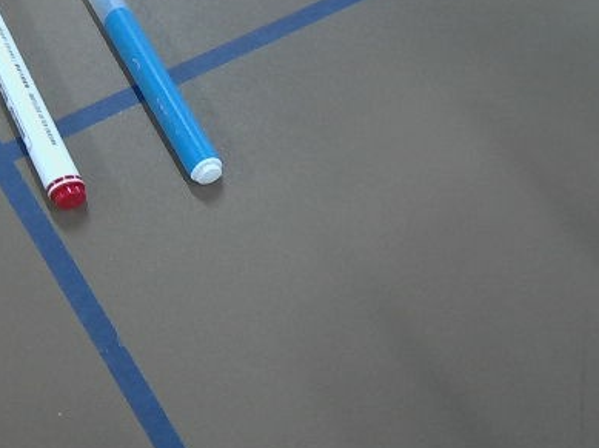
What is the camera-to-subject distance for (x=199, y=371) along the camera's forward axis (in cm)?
29.6

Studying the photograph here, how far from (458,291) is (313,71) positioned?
133mm

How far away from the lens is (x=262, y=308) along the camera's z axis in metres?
0.31

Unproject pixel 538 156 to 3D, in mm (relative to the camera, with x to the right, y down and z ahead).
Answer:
(121, -34, 358)

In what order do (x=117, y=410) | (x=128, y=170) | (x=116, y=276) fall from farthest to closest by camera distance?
1. (x=128, y=170)
2. (x=116, y=276)
3. (x=117, y=410)

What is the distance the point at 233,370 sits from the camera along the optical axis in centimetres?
29.8

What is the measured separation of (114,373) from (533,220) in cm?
20.5

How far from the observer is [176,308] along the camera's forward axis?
0.31 metres

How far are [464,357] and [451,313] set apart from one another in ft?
0.07

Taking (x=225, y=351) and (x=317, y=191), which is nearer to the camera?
(x=225, y=351)

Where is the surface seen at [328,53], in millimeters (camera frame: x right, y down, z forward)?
(15, -88, 372)

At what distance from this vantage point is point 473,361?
1.015ft

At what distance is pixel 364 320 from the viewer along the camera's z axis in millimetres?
313

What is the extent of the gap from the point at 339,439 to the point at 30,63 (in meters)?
0.23

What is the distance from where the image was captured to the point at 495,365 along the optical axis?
309mm

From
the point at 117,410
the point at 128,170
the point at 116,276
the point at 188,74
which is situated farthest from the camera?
the point at 188,74

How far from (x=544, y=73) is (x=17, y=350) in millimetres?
291

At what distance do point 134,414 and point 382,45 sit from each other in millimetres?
222

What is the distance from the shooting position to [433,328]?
0.31m

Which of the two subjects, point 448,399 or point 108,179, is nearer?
point 448,399

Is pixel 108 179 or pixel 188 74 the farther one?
pixel 188 74

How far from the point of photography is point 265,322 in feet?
1.01

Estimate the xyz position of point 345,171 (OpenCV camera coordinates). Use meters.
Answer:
(0.022, -0.025, 0.343)
